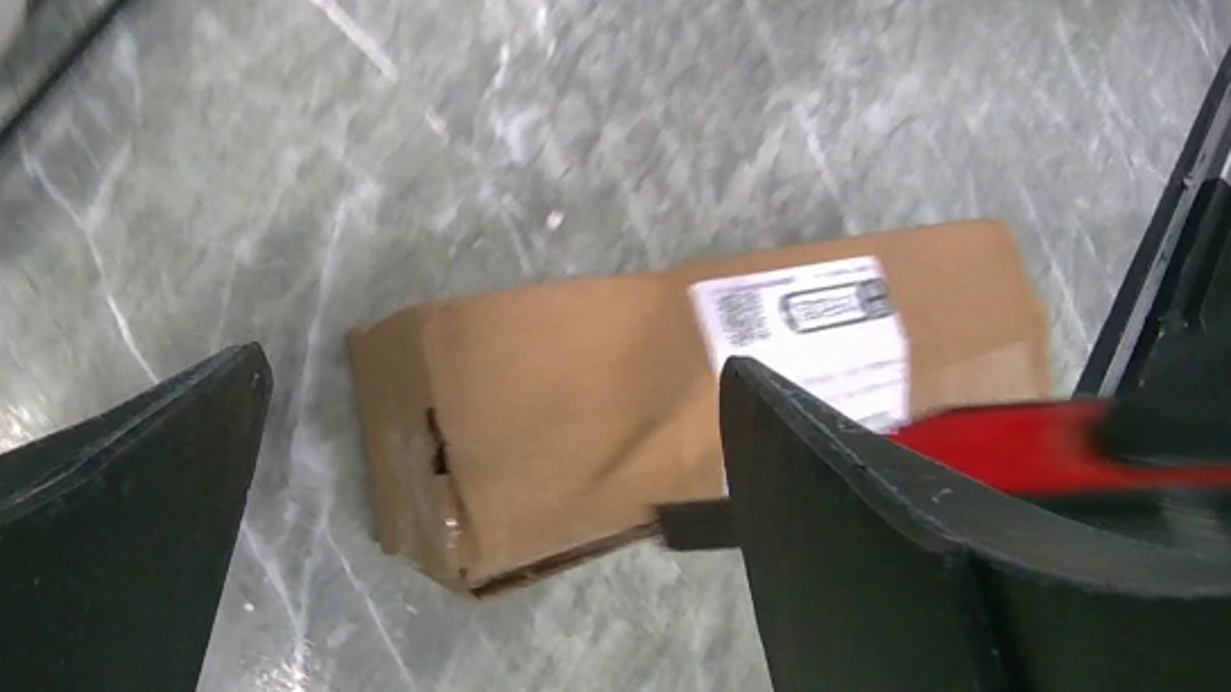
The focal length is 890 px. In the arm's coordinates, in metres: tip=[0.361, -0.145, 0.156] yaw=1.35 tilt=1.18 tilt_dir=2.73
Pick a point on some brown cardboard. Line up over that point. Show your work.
Brown cardboard: at (551, 410)
Where the gripper would land: (314, 429)
Gap right in the image ≈ 0.045 m
Gap up in the image ≈ 0.002 m
Image right, in the arm's axes = (cos(yaw), sin(yaw)) = (cos(1.35), sin(1.35)) = (0.219, 0.976)
Image up, in the arm's axes = (-sin(yaw), cos(yaw)) = (-0.976, 0.219)
Move = gap right * image right + gap up * image up = 0.045 * (0.219, 0.976) + 0.002 * (-0.976, 0.219) = (0.008, 0.044) m
Goal = tip + move = (0.361, -0.145) + (0.008, 0.044) = (0.369, -0.101) m
Distance to move = sqrt(0.008^2 + 0.044^2) = 0.045 m
Lined up before the move (within 0.02 m)? 0.045 >= 0.02, so no
